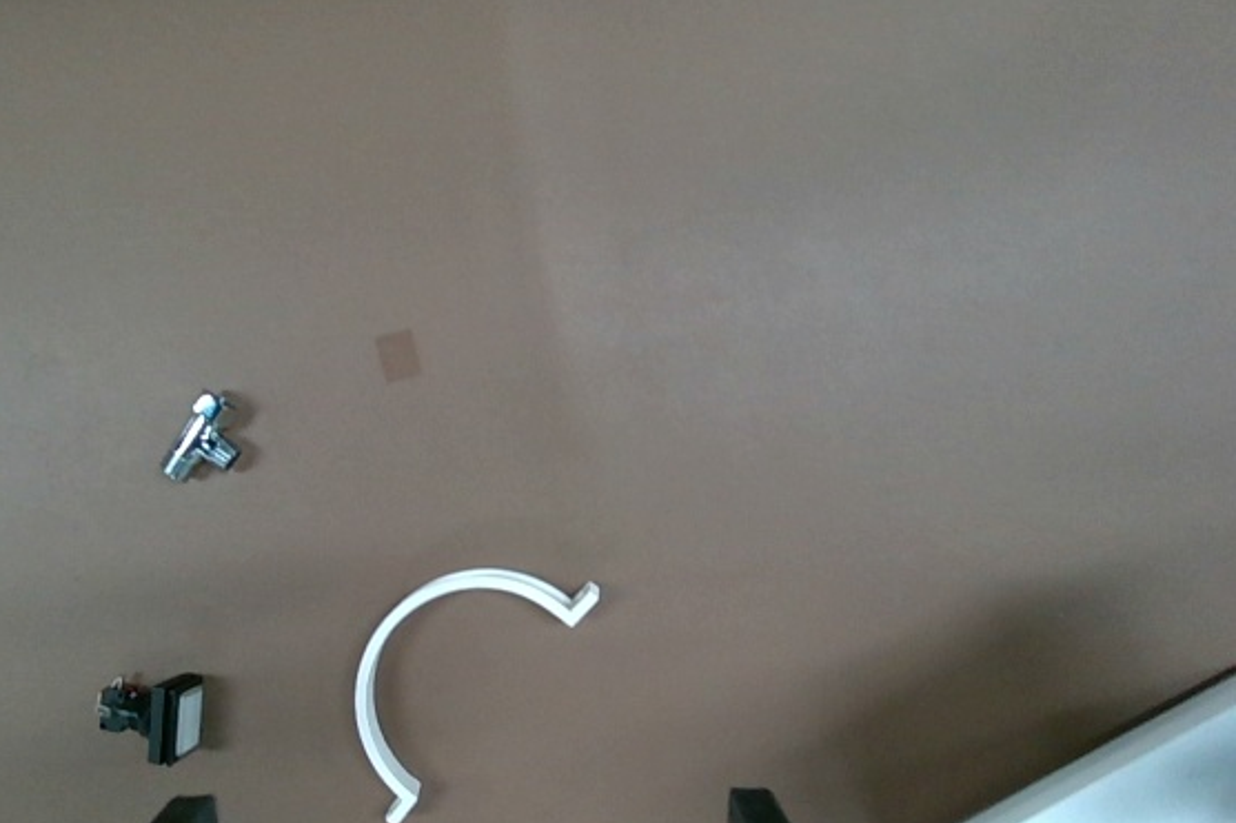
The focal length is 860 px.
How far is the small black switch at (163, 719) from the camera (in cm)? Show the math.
Physical span ≈ 6.7 cm
Edges: (98, 719), (203, 719)
Span in pixels = 203 - 98 = 105 px
Depth = focal length × physical span / span in pixels = 860 × 6.7 / 105 = 54.9 cm
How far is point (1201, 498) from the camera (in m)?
0.549
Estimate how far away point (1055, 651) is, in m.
0.556
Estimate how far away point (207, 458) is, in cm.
54.2
